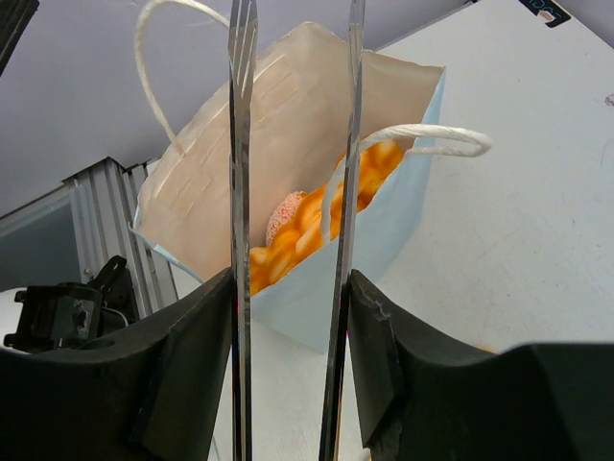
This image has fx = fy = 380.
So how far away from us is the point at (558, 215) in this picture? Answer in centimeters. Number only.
45.2
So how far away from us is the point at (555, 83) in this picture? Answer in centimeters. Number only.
52.0
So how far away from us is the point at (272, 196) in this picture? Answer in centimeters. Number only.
39.2
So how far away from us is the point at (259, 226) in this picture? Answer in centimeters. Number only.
39.8
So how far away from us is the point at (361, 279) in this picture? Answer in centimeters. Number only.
13.1
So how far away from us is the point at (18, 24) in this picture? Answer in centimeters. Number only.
19.9
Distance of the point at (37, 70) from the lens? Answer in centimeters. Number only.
48.5
